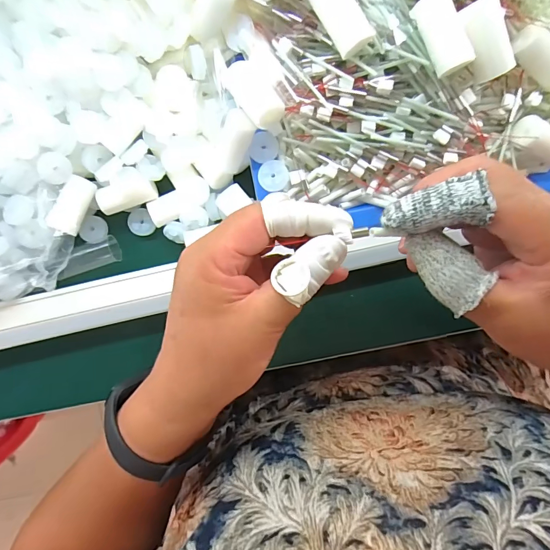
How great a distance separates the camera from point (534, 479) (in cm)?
19.8

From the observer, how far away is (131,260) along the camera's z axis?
316 mm

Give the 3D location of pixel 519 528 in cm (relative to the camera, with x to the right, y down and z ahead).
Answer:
(11.5, 11.9, 18.2)

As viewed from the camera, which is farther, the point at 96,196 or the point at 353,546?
the point at 96,196

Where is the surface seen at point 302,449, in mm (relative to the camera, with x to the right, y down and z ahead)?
(16, 103, 229)

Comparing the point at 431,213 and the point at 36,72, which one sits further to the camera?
the point at 36,72

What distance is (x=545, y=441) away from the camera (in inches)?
8.49

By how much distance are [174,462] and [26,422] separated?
88.7 centimetres

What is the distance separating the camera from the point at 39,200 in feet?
0.873

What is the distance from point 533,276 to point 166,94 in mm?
244

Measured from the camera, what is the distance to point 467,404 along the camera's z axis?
9.67 inches

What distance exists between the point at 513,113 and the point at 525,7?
7.0cm

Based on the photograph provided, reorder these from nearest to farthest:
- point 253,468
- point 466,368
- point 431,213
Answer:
point 431,213, point 253,468, point 466,368

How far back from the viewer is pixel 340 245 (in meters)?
0.197

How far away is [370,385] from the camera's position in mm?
312

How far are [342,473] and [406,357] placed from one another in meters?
0.164

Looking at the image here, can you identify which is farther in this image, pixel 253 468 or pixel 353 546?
pixel 253 468

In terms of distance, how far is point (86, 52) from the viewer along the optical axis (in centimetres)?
25.1

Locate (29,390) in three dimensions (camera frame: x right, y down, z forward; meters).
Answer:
(-0.200, 0.094, 0.314)

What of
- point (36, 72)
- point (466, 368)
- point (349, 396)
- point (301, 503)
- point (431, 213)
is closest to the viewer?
point (431, 213)

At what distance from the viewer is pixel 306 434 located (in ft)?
0.780

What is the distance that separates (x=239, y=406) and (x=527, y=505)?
223 mm

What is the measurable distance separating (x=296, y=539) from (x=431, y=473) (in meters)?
0.080
